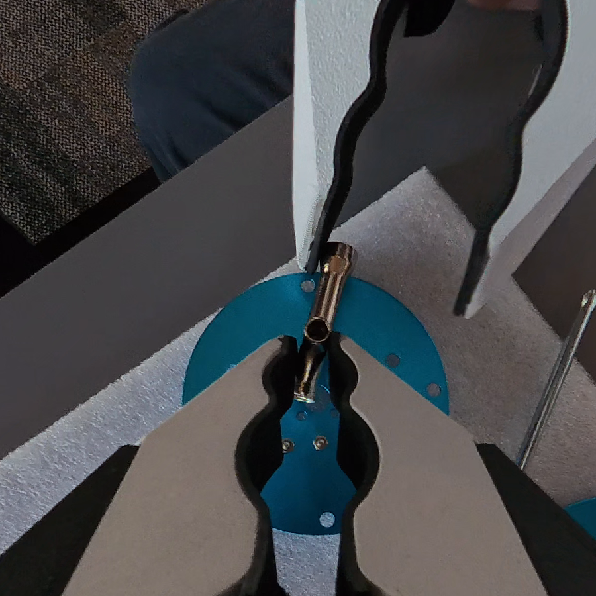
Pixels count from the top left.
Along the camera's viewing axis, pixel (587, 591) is 6 centimetres out.
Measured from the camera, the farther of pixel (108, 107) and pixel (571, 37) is pixel (108, 107).
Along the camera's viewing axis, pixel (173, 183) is 20 centimetres out.
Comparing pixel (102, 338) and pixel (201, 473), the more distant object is pixel (102, 338).
